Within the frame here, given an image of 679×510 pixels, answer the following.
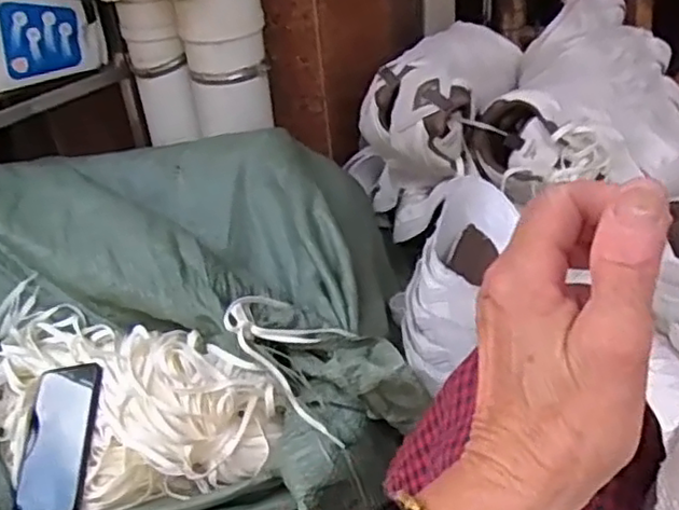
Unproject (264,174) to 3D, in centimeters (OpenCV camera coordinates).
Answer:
(-9.4, -10.1, 86.3)

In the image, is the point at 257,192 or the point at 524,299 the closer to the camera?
the point at 524,299

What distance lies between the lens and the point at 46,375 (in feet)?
2.41

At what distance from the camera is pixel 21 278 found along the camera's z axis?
839mm

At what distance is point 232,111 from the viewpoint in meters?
0.99

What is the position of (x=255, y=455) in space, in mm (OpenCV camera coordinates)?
(-82, 196, 667)

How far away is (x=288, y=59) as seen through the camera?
101.2cm

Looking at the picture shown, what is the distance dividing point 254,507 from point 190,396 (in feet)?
0.41

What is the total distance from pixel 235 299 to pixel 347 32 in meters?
0.52

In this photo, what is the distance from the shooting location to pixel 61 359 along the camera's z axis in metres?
0.76

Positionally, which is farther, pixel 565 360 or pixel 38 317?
pixel 38 317

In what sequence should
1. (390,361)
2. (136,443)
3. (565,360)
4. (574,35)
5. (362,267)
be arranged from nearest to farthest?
(565,360) → (390,361) → (136,443) → (362,267) → (574,35)

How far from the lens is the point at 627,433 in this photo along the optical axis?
0.24 m

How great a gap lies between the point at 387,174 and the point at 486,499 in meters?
0.78

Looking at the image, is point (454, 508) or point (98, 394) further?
point (98, 394)

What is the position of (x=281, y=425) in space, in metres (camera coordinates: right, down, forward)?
(-0.058, 0.171, 0.685)

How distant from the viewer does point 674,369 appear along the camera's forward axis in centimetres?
76.1

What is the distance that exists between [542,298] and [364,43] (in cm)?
91.5

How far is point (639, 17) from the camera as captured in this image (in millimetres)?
1288

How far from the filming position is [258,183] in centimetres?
87.2

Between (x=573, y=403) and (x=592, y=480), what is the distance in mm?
29

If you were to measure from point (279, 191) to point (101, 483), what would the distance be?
384 millimetres

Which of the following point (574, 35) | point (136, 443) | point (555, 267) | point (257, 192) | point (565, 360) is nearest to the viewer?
point (565, 360)
